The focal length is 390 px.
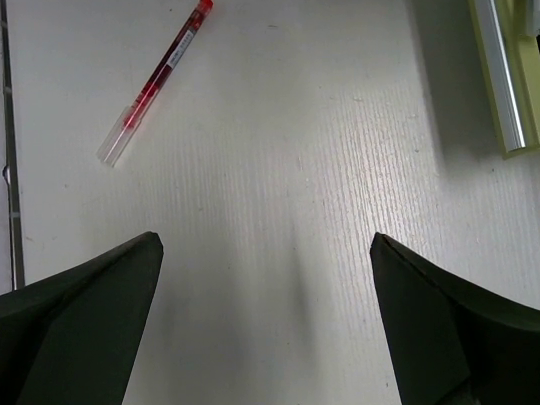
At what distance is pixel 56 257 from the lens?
28.7cm

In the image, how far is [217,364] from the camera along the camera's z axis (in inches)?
10.68

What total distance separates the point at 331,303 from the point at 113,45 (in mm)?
249

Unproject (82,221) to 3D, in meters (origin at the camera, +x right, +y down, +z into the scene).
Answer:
(-0.136, 0.014, 0.287)

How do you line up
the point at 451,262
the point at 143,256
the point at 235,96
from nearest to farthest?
the point at 143,256 < the point at 451,262 < the point at 235,96

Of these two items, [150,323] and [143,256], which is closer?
[143,256]

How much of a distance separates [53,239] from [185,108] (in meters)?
0.14

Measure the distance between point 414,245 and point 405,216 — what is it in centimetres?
2.1

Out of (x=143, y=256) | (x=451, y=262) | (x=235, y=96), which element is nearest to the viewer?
(x=143, y=256)

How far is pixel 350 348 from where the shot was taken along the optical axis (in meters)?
0.27

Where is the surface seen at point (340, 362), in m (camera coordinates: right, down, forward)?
(0.048, 0.109, 0.264)

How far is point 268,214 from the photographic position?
0.28m

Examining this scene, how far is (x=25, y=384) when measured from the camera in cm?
7.4

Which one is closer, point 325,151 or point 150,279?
point 150,279

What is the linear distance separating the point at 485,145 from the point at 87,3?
12.39 inches

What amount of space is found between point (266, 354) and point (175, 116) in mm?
181

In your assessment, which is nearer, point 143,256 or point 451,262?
point 143,256

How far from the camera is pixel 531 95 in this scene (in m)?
0.19

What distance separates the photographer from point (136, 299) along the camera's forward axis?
0.13 metres

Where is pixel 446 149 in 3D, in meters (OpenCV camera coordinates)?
(0.124, -0.037, 0.271)

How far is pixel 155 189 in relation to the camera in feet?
0.94

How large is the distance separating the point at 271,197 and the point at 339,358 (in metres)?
0.12

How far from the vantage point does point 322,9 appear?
286mm
